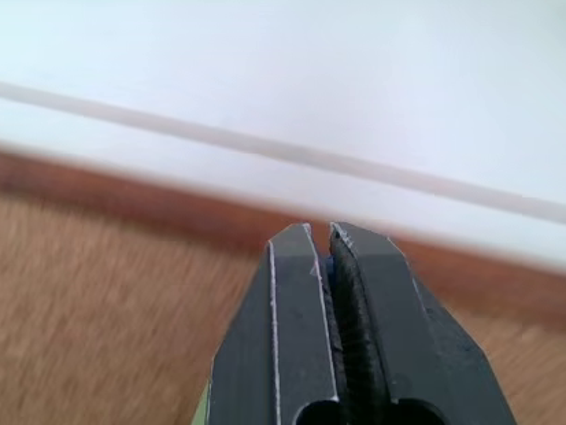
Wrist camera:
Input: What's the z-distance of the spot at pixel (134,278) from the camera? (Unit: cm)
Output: 14.8
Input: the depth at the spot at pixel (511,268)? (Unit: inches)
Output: 5.8
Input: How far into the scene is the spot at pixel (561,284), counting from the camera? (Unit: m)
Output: 0.143
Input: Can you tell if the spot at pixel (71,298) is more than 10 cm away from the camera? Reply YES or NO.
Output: YES
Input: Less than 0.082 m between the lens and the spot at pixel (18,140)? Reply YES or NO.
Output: NO
